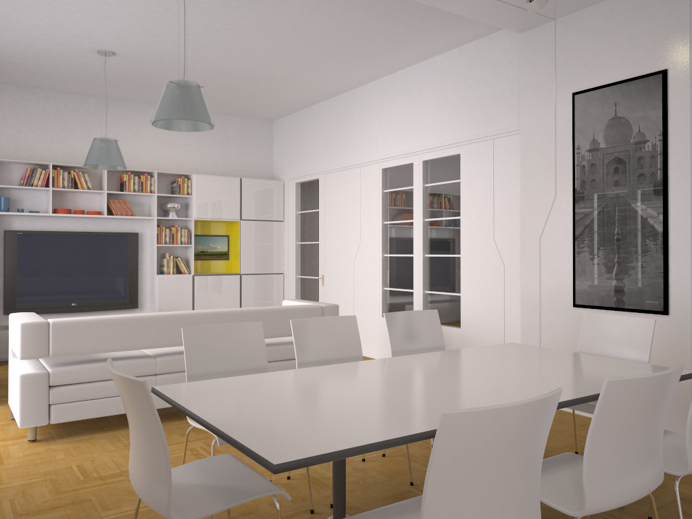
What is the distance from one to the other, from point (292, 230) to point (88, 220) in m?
2.92

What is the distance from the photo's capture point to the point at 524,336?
5.39 m

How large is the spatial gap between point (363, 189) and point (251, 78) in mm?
1974

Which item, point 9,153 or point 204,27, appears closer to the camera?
point 204,27

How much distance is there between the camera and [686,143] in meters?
4.22

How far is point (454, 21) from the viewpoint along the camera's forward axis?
5.63 m

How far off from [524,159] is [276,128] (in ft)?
17.4

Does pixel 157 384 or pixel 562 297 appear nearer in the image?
pixel 157 384

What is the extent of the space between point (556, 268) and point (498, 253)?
0.82 m

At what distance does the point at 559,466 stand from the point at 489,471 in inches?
35.4

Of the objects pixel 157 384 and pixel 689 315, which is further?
pixel 157 384

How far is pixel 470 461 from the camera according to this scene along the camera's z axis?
5.23 ft

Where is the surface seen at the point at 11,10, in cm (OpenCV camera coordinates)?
(-300, -212, 537)

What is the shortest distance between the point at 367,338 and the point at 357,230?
1.40 metres

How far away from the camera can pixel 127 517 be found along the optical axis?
2998mm

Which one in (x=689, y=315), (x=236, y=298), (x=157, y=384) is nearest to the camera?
(x=689, y=315)

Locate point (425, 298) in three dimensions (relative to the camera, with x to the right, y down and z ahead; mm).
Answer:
(902, 584, 6803)

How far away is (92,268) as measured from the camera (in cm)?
814

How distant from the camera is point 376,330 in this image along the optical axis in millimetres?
7491

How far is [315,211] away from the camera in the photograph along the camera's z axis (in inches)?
382

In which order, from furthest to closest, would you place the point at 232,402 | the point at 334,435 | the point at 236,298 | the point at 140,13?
1. the point at 236,298
2. the point at 140,13
3. the point at 232,402
4. the point at 334,435

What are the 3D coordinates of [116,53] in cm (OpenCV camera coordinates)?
(-249, -211, 651)

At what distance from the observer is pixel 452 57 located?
21.0 ft
